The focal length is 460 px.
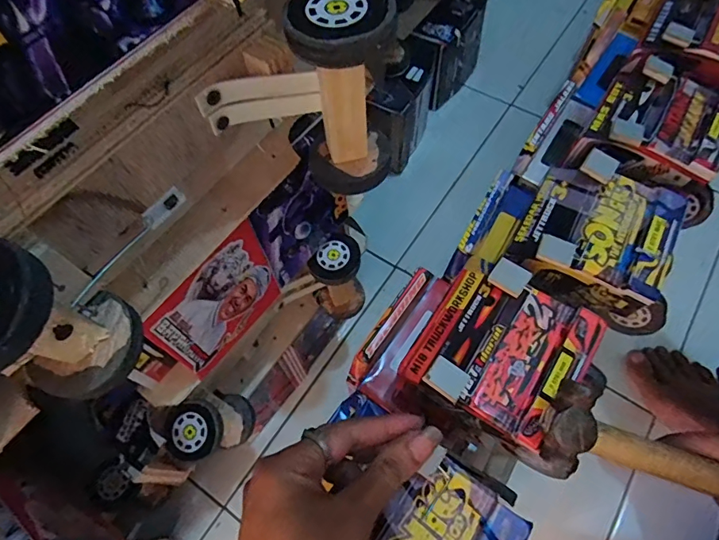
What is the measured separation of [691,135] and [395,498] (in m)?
0.374

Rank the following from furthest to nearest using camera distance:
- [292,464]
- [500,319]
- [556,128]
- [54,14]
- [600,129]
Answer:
[556,128] > [600,129] > [500,319] > [292,464] > [54,14]

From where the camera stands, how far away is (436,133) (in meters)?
0.835

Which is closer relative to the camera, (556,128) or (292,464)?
(292,464)

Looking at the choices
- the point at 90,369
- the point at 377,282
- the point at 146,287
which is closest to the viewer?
the point at 90,369

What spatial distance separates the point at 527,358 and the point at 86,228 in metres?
0.266

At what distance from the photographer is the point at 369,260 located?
0.709 meters

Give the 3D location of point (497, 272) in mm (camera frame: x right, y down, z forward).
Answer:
(99, 2, 329)

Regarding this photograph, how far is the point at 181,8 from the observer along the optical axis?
18.5 cm

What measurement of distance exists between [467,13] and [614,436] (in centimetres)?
73.2

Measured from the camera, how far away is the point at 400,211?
76.2cm

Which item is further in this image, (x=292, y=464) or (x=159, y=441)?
(x=159, y=441)

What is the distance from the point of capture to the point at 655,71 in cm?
41.3

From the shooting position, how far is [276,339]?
0.523 metres

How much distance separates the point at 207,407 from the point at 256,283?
0.400 ft

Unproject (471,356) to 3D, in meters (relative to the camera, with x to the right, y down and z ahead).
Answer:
(0.075, 0.058, 0.309)

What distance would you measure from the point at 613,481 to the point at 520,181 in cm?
39.8

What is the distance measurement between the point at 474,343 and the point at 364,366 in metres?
0.093

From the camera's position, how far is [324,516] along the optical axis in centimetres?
22.2

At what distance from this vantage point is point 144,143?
0.224 metres

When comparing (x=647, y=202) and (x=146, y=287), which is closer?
(x=146, y=287)

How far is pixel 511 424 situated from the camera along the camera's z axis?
284mm

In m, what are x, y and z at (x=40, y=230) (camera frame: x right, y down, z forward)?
(-0.140, -0.017, 0.202)
